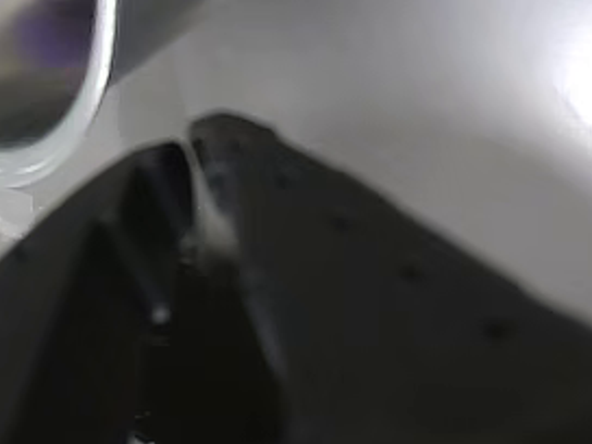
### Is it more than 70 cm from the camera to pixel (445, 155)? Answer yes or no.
No

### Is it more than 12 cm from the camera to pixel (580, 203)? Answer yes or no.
Yes

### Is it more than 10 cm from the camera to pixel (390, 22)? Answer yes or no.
Yes

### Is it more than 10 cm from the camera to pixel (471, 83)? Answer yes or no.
Yes

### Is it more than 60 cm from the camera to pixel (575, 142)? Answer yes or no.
No

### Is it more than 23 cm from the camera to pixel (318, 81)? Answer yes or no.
Yes

